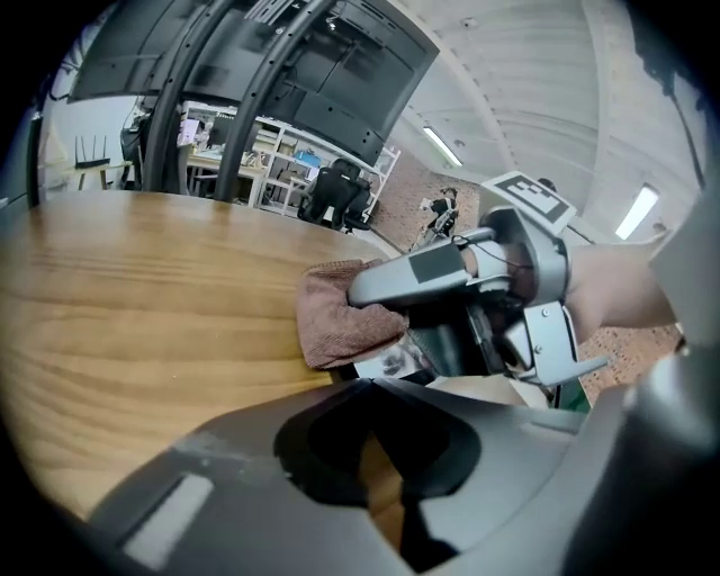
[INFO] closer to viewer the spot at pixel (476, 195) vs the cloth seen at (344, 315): The cloth seen at (344, 315)
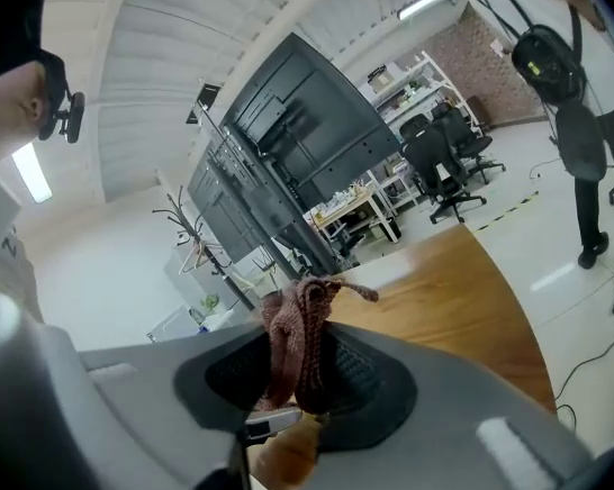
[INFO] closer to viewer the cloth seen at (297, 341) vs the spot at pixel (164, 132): The cloth seen at (297, 341)
